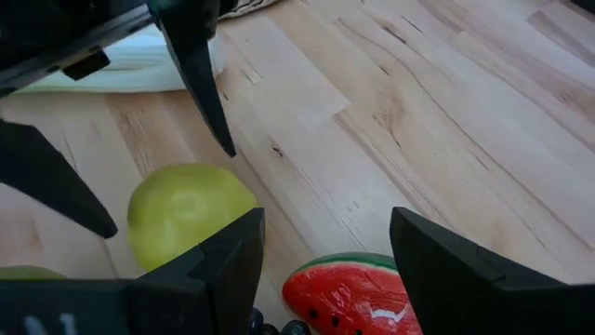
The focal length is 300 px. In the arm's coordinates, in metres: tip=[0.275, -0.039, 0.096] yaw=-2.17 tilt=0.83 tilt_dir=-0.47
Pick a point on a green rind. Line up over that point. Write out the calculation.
Green rind: at (373, 260)
Where the gripper would land: (338, 256)
Offset right in the image ≈ 0.019 m
Offset up in the image ≈ -0.003 m
Image right, in the arm's axes = (cos(yaw), sin(yaw)) = (cos(-2.17), sin(-2.17)) = (-0.564, -0.826)
Image up, in the arm's axes = (-sin(yaw), cos(yaw)) = (0.826, -0.564)
Move = offset right * image right + offset up * image up = 0.019 * (-0.564, -0.826) + (-0.003) * (0.826, -0.564) = (-0.013, -0.014) m
New position = tip + move = (0.275, -0.039) + (-0.013, -0.014) = (0.262, -0.053) m
Length of the move = sqrt((-0.013)^2 + (-0.014)^2) = 0.019 m
Lined up before moving (within 0.02 m)? 0.019 < 0.02, so yes
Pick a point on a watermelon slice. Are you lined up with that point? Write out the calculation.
Watermelon slice: at (344, 291)
Where the gripper would land: (338, 256)
Offset right in the image ≈ 0.002 m
Offset up in the image ≈ -0.018 m
Image right, in the arm's axes = (cos(yaw), sin(yaw)) = (cos(-2.17), sin(-2.17)) = (-0.564, -0.826)
Image up, in the arm's axes = (-sin(yaw), cos(yaw)) = (0.826, -0.564)
Move = offset right * image right + offset up * image up = 0.002 * (-0.564, -0.826) + (-0.018) * (0.826, -0.564) = (-0.016, 0.008) m
New position = tip + move = (0.275, -0.039) + (-0.016, 0.008) = (0.259, -0.031) m
Length of the move = sqrt((-0.016)^2 + 0.008^2) = 0.018 m
Lined up (within 0.02 m)? 0.018 < 0.02, so yes
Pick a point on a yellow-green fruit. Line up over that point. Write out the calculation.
Yellow-green fruit: at (191, 198)
Where the gripper would land: (338, 256)
Offset right in the image ≈ -0.076 m
Offset up in the image ≈ 0.024 m
Image right, in the arm's axes = (cos(yaw), sin(yaw)) = (cos(-2.17), sin(-2.17)) = (-0.564, -0.826)
Image up, in the arm's axes = (-sin(yaw), cos(yaw)) = (0.826, -0.564)
Move = offset right * image right + offset up * image up = -0.076 * (-0.564, -0.826) + 0.024 * (0.826, -0.564) = (0.063, 0.049) m
New position = tip + move = (0.275, -0.039) + (0.063, 0.049) = (0.338, 0.010) m
Length of the move = sqrt(0.063^2 + 0.049^2) = 0.080 m
Lined up before moving (within 0.02 m)? 0.080 >= 0.02, so no
